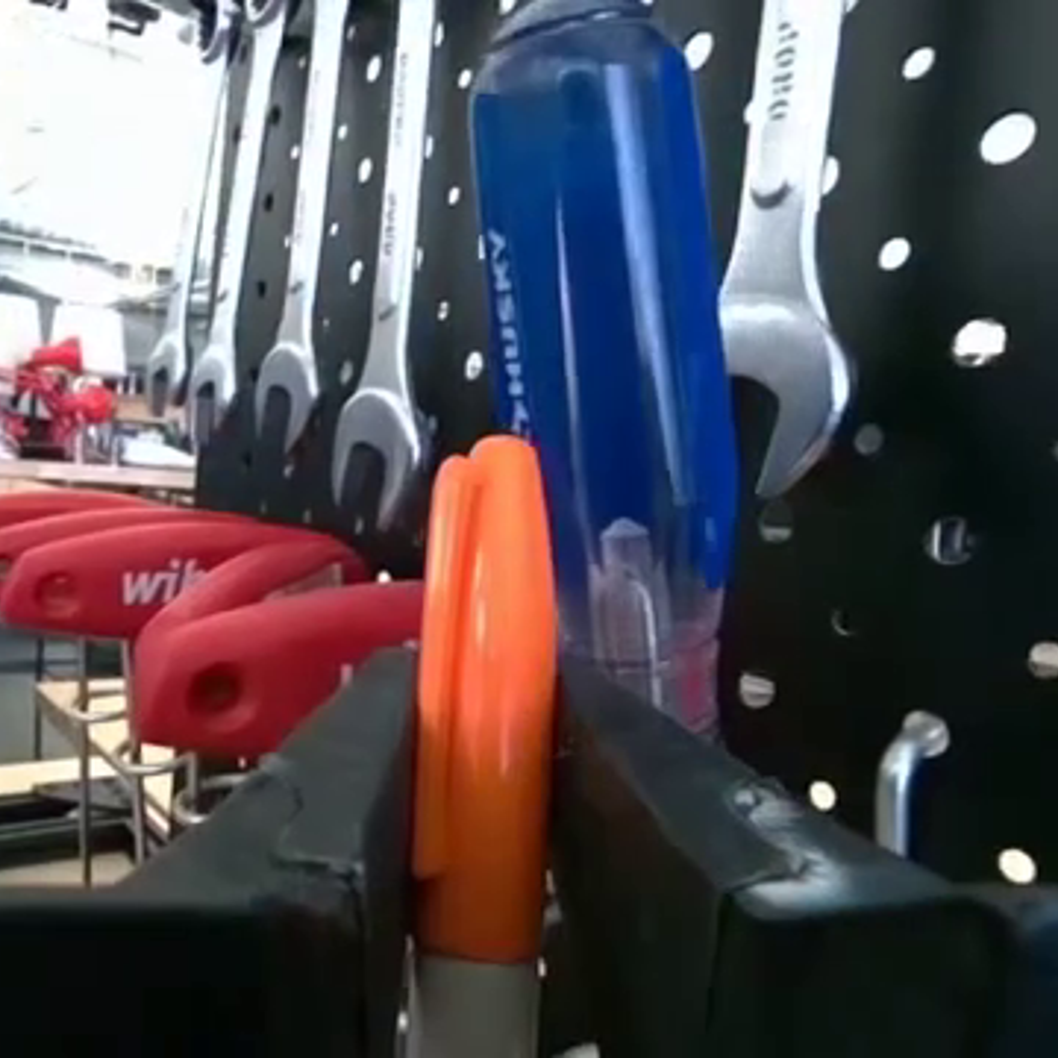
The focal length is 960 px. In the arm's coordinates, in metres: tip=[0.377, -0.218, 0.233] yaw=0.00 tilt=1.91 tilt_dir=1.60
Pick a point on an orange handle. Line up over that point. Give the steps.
Orange handle: pixel (486, 739)
Where the gripper would land: (482, 697)
Offset right in the image ≈ -0.002 m
Offset up in the image ≈ -0.021 m
Image right, in the arm's axes = (cos(yaw), sin(yaw)) = (cos(0.00), sin(0.00)) = (1.000, 0.000)
Image up, in the arm's axes = (-sin(yaw), cos(yaw)) = (0.000, 1.000)
Move = offset right × image right + offset up × image up = -0.002 × (1.000, 0.000) + (-0.021) × (0.000, 1.000) = (-0.002, -0.021) m
Goal = tip + move = (0.377, -0.218) + (-0.002, -0.021) = (0.375, -0.239) m
Length of the move = √((-0.002)² + (-0.021)²) = 0.021 m
Lined up before moving (within 0.02 m)? 0.021 ≥ 0.02, so no
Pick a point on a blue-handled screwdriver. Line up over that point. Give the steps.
Blue-handled screwdriver: pixel (612, 327)
Where the gripper would land: (482, 697)
Offset right in the image ≈ 0.011 m
Offset up in the image ≈ -0.001 m
Image right, in the arm's axes = (cos(yaw), sin(yaw)) = (cos(0.00), sin(0.00)) = (1.000, 0.000)
Image up, in the arm's axes = (-sin(yaw), cos(yaw)) = (0.000, 1.000)
Move = offset right × image right + offset up × image up = 0.011 × (1.000, 0.000) + (-0.001) × (0.000, 1.000) = (0.011, -0.001) m
Goal = tip + move = (0.377, -0.218) + (0.011, -0.001) = (0.388, -0.219) m
Length of the move = √(0.011² + (-0.001)²) = 0.011 m
Lined up before moving (within 0.02 m)? 0.011 < 0.02, so yes
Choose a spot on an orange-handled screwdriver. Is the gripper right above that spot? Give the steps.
Orange-handled screwdriver: pixel (486, 621)
Where the gripper would land: (482, 697)
Offset right in the image ≈ -0.003 m
Offset up in the image ≈ -0.018 m, ignoring height (the point only appears above the landing spot because of the viewpoint)
Image right, in the arm's axes = (cos(yaw), sin(yaw)) = (cos(0.00), sin(0.00)) = (1.000, 0.000)
Image up, in the arm's axes = (-sin(yaw), cos(yaw)) = (0.000, 1.000)
Move = offset right × image right + offset up × image up = -0.003 × (1.000, 0.000) + (-0.018) × (0.000, 1.000) = (-0.003, -0.018) m
Goal = tip + move = (0.377, -0.218) + (-0.003, -0.018) = (0.374, -0.236) m
Length of the move = √((-0.003)² + (-0.018)²) = 0.018 m
Lined up (within 0.02 m)? 0.018 < 0.02, so yes
